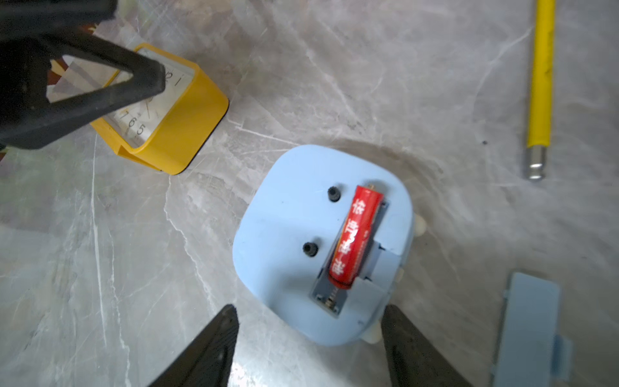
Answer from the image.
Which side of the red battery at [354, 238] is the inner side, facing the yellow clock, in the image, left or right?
Left

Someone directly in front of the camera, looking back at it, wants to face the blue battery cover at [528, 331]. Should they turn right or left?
Left

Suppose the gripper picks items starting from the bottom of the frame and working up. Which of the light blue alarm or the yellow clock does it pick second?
The yellow clock

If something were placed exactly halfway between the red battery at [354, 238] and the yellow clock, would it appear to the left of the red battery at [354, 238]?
Yes

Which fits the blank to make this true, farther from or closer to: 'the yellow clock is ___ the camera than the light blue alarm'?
Farther from

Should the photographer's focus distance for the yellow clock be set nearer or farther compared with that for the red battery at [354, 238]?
Farther

